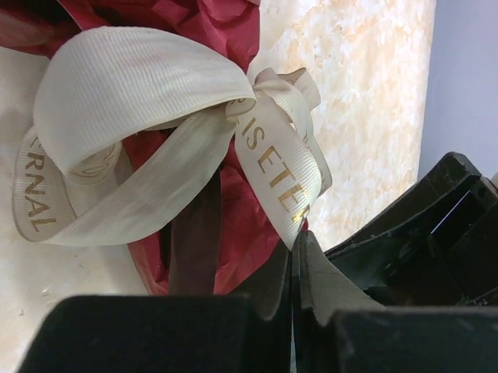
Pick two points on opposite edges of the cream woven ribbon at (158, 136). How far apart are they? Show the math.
Real size ≈ 13.6 cm
Edges: (25, 135), (313, 138)
Size in the image = sqrt((313 - 25)^2 + (138 - 135)^2) = 288 px
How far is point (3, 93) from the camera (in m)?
0.14
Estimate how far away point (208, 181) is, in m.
0.15
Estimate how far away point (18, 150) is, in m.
0.14
